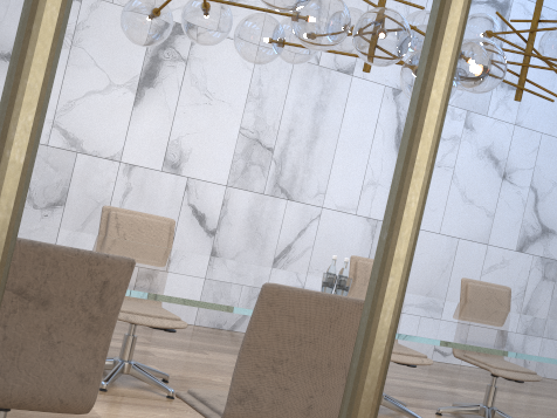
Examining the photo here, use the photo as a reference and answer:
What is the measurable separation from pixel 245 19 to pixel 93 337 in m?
2.54

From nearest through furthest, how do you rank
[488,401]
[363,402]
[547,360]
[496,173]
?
[363,402] < [547,360] < [488,401] < [496,173]

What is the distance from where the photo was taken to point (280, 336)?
3893 millimetres

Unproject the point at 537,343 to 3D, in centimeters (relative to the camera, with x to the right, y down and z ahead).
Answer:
(139, 72, 559)

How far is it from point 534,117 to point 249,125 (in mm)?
3244

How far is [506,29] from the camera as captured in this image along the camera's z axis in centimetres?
1030

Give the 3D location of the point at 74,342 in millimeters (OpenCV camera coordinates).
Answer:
(-692, 451, 3550)

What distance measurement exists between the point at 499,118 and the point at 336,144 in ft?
6.25

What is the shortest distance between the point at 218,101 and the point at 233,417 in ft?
17.6

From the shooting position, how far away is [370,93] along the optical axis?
9.67 meters

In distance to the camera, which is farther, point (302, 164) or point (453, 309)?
point (302, 164)

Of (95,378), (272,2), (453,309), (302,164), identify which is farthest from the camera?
(302,164)

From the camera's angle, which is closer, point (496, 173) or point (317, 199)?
point (317, 199)

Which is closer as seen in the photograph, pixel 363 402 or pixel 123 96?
pixel 363 402

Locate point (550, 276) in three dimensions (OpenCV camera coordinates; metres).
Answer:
(2.87, 0.71, 10.97)

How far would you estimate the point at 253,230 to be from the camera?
9.28 metres

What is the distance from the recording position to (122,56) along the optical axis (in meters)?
8.52

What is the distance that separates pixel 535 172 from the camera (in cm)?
1070

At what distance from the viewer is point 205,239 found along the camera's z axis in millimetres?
9076

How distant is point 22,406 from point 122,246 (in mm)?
2210

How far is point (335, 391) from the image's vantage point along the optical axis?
13.4 ft

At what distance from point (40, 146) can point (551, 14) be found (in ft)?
17.8

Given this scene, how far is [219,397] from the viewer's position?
4231mm
